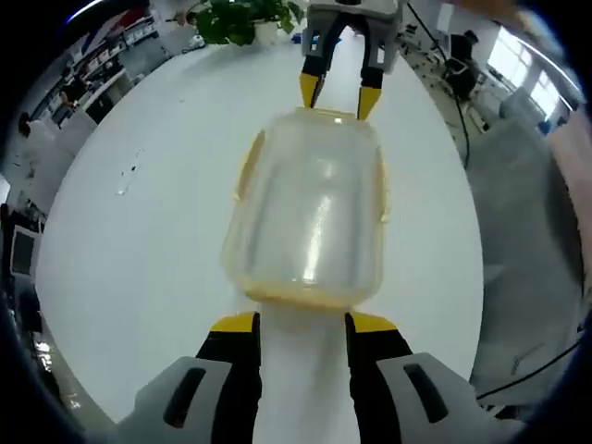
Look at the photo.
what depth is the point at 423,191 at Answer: 22.7 cm.
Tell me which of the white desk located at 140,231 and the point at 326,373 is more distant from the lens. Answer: The white desk located at 140,231.
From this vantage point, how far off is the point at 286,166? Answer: 23.1 cm.
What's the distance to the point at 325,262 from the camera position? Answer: 18.7 cm.
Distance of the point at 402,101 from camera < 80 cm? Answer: Yes.
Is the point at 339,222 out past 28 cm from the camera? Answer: No.
